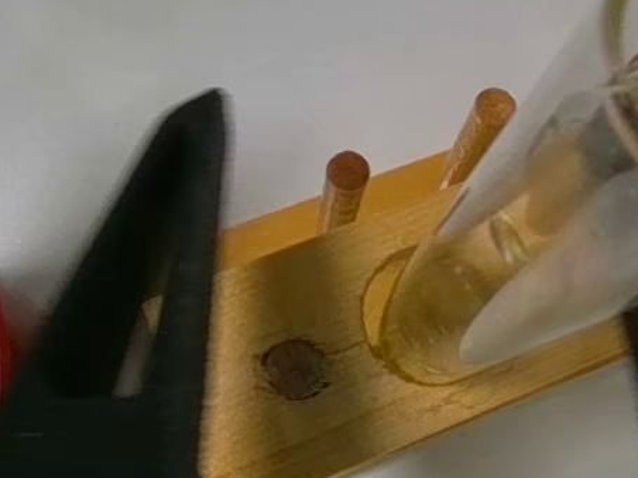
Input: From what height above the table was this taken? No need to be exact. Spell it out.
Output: Twenty-three centimetres
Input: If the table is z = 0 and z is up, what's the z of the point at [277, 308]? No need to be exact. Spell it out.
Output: Nine centimetres
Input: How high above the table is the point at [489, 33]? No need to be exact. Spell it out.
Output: Zero centimetres
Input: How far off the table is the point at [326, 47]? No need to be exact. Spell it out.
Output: Zero centimetres
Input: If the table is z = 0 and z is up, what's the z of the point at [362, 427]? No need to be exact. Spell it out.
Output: Nine centimetres
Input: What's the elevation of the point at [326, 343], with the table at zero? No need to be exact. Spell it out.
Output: Nine centimetres
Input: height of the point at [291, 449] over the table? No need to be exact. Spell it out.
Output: Nine centimetres
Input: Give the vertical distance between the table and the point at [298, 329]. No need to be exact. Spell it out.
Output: Nine centimetres
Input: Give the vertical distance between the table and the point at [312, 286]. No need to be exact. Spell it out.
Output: Nine centimetres
